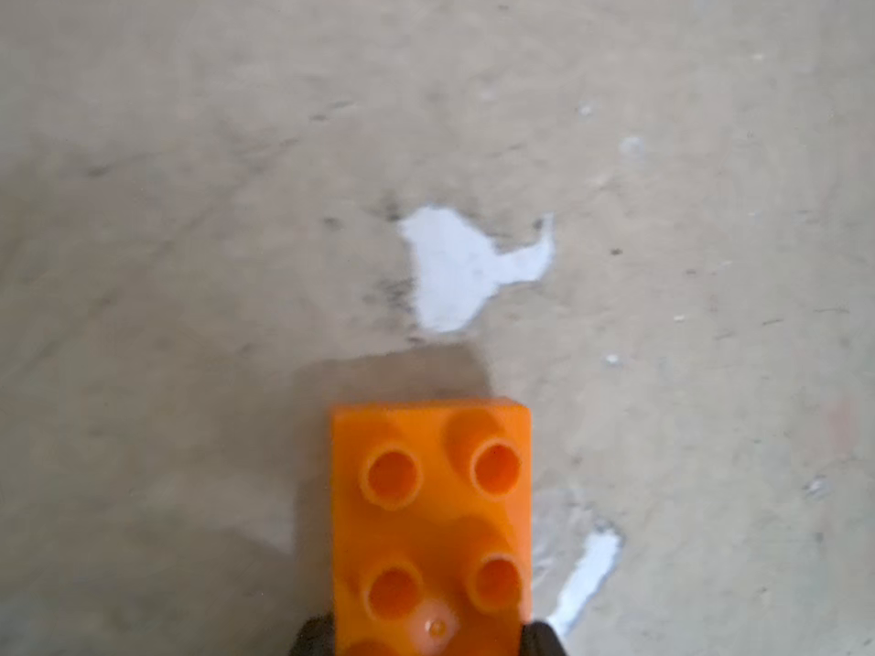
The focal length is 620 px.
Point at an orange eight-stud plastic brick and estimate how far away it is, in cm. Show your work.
Pixel: (430, 467)
Opposite edges: (336, 633), (520, 632)
Apparent size = √((520 - 336)² + (633 - 632)²) = 184 px
Real size ≈ 2.7 cm
Distance from the camera = focal length × real size / apparent size = 620 × 2.7 / 184 = 9.1 cm
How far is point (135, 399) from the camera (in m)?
0.088
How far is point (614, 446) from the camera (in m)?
0.121
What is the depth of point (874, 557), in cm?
15.2
